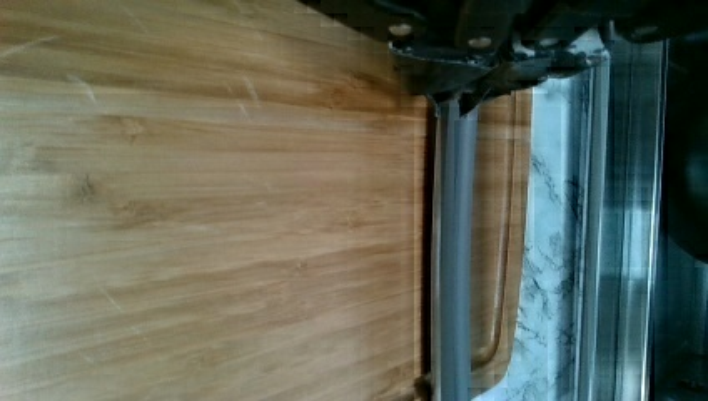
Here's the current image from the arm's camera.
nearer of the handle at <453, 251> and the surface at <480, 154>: handle at <453, 251>
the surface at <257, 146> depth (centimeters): 16
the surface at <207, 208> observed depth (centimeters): 15
